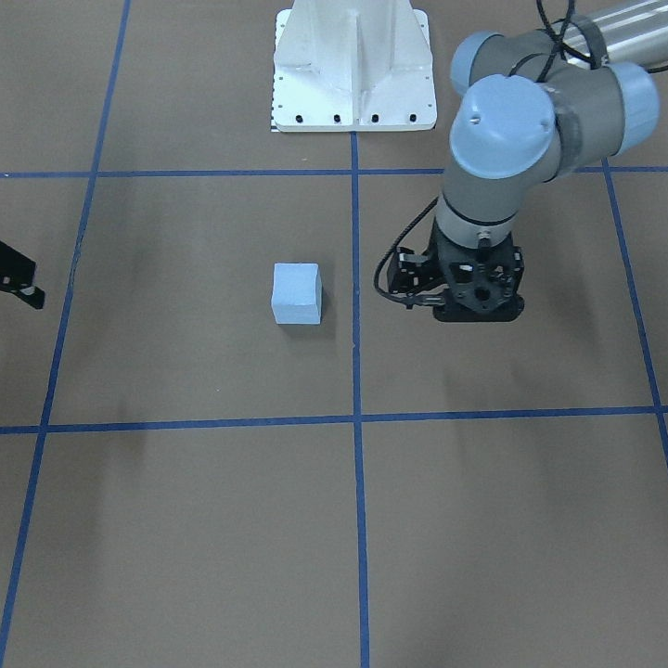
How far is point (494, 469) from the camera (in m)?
0.81
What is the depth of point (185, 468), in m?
0.80
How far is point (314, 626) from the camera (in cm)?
73.1
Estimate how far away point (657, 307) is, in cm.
92.4
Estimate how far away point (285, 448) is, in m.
0.81
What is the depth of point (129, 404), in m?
0.83
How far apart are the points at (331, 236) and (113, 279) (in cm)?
31.4
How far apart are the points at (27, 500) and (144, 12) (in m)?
0.84
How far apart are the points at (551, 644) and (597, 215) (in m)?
0.61
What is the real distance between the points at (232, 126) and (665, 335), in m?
0.73
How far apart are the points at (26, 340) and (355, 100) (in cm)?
58.7
